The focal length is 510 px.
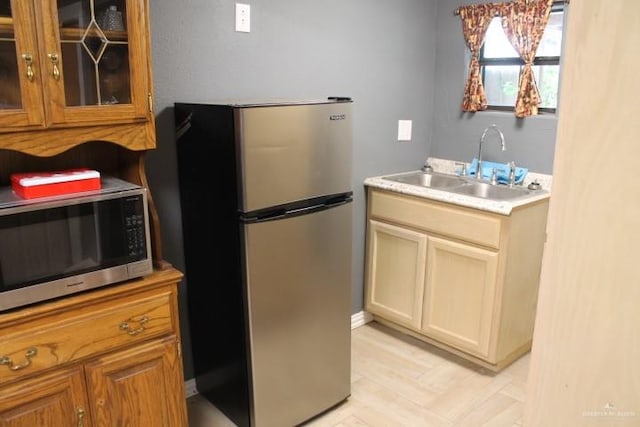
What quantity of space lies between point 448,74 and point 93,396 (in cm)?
272

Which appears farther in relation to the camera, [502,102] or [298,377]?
[502,102]

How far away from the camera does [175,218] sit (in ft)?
7.68

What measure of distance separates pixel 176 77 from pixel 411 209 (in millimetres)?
1439

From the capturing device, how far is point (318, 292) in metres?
2.24

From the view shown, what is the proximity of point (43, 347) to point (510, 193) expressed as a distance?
2.38 m

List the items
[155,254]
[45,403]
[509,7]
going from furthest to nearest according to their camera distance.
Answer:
[509,7] > [155,254] > [45,403]

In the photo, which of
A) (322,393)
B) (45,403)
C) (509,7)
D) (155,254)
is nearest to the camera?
(45,403)

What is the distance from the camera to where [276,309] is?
2.10 m

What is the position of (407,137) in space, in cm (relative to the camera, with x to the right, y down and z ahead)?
(57, -49, 330)

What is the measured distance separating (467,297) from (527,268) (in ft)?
1.14

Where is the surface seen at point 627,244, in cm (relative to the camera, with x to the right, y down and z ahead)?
(40, 4, 67)

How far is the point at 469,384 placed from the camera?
2.64 meters

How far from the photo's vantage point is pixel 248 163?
190 centimetres

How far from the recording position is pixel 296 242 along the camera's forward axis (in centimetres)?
211

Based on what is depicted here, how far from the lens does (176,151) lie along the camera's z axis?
7.48 ft

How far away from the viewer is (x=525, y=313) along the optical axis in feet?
9.11

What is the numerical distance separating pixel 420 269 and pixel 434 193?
1.48 feet

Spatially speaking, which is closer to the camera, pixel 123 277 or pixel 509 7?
pixel 123 277

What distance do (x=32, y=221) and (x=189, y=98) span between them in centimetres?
98

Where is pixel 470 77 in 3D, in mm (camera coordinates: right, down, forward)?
(932, -842, 3160)

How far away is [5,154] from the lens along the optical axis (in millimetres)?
1756
